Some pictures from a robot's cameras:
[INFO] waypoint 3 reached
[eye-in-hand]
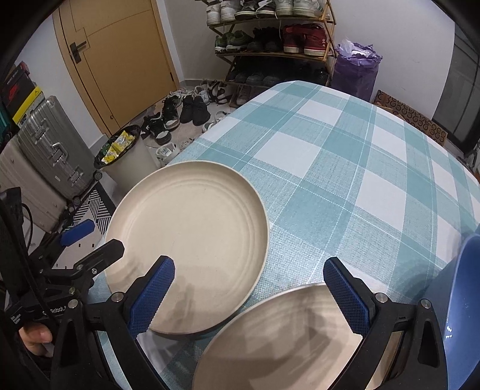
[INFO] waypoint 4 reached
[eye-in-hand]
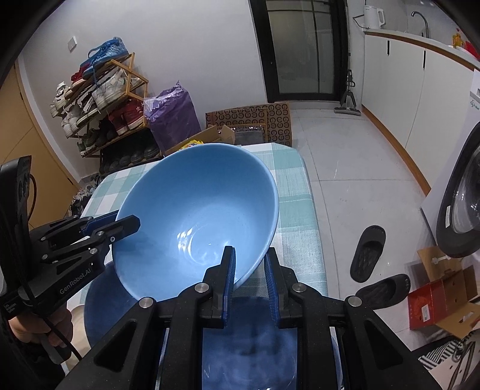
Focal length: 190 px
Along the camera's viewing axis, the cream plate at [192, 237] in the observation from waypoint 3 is 19.3 cm out.
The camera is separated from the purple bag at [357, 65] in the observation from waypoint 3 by 43.5 cm.
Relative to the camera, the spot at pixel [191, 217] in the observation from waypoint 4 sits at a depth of 22.8 cm.
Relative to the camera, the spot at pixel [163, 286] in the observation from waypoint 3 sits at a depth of 9.0 cm.
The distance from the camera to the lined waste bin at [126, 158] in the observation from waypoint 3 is 59.3 cm.
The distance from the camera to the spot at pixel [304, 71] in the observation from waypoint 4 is 124.1 cm.
